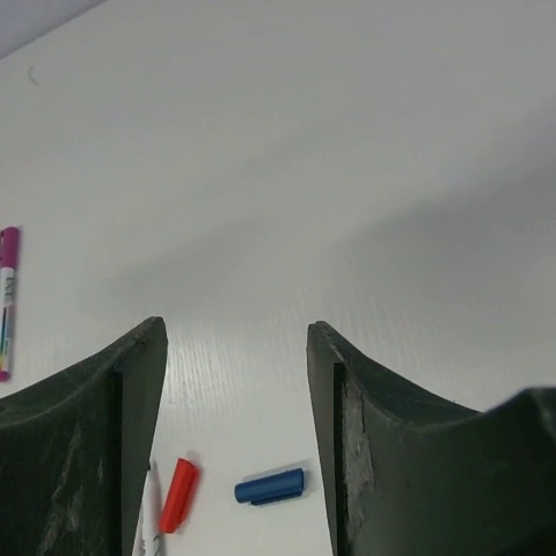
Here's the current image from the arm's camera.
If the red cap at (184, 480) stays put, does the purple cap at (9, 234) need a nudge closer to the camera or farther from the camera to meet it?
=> closer
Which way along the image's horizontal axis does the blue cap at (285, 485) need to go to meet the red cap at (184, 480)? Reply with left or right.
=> left
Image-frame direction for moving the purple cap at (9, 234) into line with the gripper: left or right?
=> right
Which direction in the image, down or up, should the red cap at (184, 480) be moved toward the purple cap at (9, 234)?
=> up
